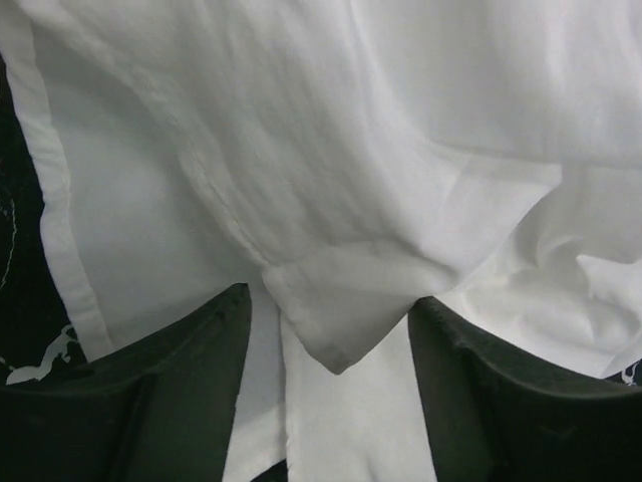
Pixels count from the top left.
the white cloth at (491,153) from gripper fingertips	7.0 centimetres
